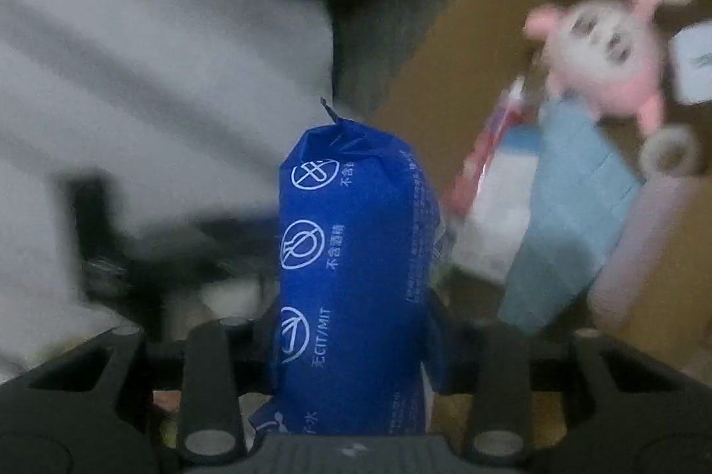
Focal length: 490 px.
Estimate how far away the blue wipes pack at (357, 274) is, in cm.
11.0
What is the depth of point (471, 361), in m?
0.09
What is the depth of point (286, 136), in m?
1.42
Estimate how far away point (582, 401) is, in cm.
6.7
